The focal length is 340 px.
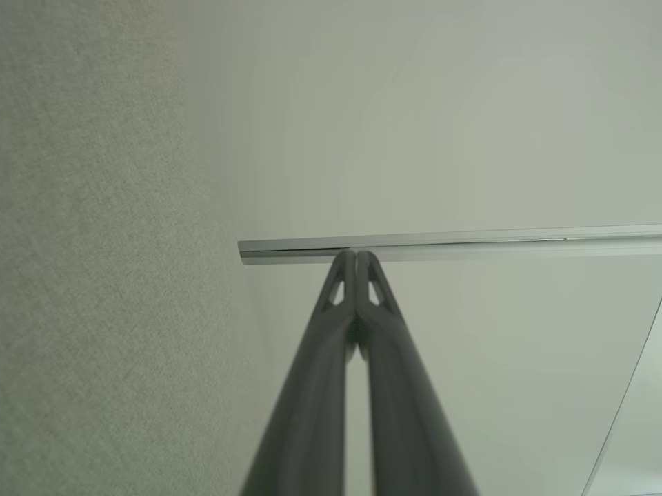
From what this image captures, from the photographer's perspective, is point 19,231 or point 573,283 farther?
point 573,283

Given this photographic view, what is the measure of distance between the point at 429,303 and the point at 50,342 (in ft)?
2.432

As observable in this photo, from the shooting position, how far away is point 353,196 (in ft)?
2.315

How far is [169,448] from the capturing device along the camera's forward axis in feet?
0.871

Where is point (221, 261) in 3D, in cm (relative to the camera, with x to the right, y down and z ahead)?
(-11.7, 1.4, 37.7)

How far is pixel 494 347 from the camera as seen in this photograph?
848mm

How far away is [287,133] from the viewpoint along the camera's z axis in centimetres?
66.1

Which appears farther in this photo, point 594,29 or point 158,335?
point 594,29

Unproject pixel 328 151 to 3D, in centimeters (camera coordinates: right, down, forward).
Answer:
(-0.3, -19.3, 66.9)

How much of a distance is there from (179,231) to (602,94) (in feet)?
2.421

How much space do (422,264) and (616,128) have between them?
0.471 metres

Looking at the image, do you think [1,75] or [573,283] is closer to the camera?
[1,75]

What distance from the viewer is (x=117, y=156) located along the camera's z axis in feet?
0.752

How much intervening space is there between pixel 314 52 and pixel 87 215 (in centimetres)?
52.3

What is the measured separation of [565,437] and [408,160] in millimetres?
989

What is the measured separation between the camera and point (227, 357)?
377 mm

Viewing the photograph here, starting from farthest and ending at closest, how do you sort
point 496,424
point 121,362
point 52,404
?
1. point 496,424
2. point 121,362
3. point 52,404

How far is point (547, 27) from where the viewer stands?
52.8 centimetres

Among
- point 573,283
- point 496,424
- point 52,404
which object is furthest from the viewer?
point 496,424

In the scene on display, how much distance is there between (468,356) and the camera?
87.0cm

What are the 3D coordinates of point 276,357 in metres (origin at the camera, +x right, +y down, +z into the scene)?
(-0.141, 0.293, 0.931)

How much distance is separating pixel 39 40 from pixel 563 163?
30.21 inches

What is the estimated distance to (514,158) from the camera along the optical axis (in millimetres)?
635
